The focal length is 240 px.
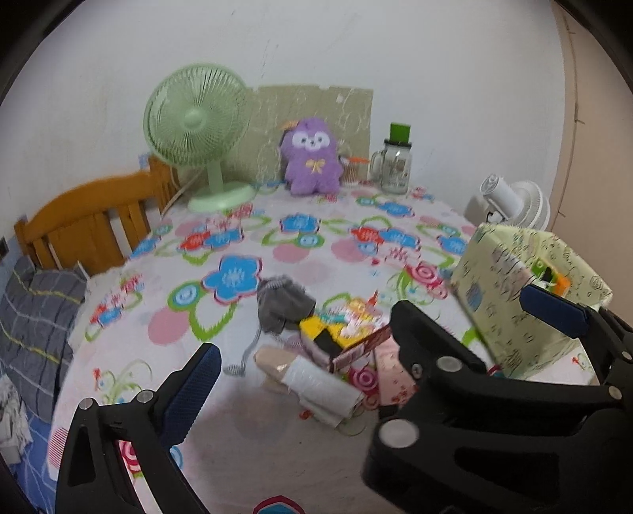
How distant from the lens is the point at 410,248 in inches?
14.72

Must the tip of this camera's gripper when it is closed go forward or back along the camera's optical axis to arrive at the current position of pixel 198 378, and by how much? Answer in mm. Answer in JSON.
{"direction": "back", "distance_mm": 46}

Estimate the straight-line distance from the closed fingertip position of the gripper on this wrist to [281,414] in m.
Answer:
0.091

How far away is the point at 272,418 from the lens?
0.552 feet

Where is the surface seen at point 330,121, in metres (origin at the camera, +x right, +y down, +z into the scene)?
(0.033, -0.430, 0.581)

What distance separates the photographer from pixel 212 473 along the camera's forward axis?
4.87 inches

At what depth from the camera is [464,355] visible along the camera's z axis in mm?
61

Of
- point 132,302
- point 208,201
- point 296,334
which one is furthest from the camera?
point 208,201

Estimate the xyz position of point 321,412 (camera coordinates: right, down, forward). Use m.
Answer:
(0.002, 0.107, 0.170)

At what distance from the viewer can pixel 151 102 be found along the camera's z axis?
286mm

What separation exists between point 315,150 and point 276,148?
148 mm

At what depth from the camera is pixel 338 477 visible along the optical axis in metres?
0.129

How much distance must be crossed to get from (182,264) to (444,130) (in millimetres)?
828

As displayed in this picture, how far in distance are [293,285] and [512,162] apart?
1.073 metres

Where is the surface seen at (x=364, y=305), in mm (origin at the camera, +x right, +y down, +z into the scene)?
(45, 28, 236)

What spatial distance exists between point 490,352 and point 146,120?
65.2 centimetres

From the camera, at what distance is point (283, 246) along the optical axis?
0.369 meters

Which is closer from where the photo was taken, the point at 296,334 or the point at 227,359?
the point at 227,359

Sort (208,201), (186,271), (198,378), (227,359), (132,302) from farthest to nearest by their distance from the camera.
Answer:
(208,201), (186,271), (132,302), (227,359), (198,378)

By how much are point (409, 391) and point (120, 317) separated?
0.343 metres

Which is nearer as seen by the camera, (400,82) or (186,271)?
(186,271)

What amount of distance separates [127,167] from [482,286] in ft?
2.885

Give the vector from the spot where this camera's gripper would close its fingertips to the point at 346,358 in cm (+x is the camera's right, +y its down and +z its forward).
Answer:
(2.3, 3.2, 6.2)

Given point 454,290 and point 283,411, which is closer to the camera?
point 283,411

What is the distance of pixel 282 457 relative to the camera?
14.2 centimetres

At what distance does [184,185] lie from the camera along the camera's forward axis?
0.603 meters

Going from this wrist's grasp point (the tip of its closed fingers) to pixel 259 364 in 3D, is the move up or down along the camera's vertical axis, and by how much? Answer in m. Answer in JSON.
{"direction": "down", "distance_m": 0.039}
